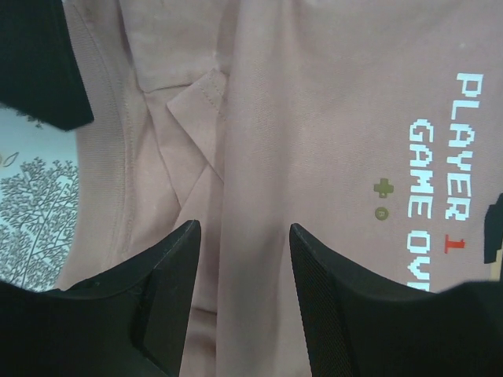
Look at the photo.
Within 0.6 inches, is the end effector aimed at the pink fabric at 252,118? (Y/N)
N
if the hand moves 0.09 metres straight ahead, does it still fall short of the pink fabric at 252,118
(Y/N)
N
